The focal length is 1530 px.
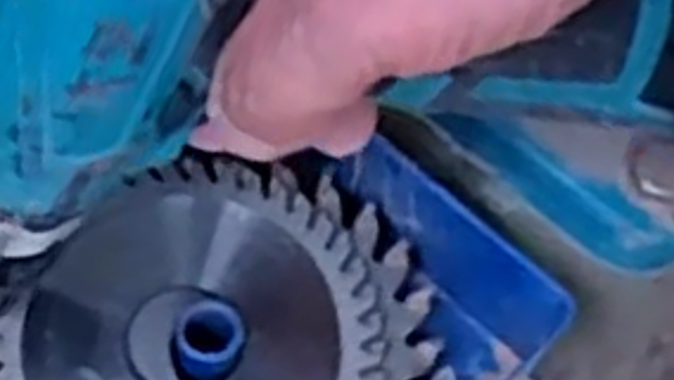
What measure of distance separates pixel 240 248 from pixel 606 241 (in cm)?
12.0

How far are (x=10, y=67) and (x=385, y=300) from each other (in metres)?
0.173

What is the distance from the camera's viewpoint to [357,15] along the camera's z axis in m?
0.296

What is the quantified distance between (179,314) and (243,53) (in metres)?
0.136

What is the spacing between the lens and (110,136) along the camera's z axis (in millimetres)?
332

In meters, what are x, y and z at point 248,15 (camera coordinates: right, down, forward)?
(-0.019, -0.036, 0.322)

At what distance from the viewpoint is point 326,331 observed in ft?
1.465

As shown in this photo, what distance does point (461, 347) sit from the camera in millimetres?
482

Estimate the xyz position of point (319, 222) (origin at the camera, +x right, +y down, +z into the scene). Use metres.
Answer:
(-0.005, 0.010, 0.460)

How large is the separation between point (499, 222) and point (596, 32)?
176mm

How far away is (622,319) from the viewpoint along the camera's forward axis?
0.495 metres

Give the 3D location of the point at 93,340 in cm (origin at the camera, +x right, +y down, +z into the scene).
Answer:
(-7.1, 4.4, 44.3)

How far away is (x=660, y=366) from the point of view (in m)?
0.488

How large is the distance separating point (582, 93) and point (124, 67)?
0.106 metres

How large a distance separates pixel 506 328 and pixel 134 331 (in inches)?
4.61

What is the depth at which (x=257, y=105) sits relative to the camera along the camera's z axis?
320 millimetres

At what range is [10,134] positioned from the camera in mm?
330

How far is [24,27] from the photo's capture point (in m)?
0.303
